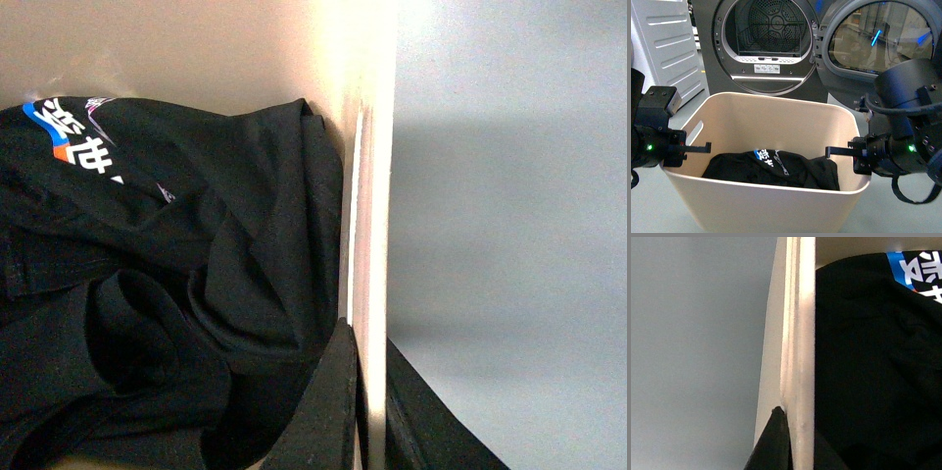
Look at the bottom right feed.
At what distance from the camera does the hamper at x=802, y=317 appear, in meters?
Roughly 0.075 meters from the viewpoint.
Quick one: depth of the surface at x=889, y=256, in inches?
The surface at x=889, y=256 sits about 11.3 inches away.
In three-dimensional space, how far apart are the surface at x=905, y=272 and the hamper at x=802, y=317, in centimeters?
My estimate is 23.8 centimeters.
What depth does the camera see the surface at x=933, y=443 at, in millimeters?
Somewhere near 246 millimeters.
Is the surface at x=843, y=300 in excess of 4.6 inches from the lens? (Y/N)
Y
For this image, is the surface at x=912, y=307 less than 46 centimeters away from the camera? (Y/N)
Y
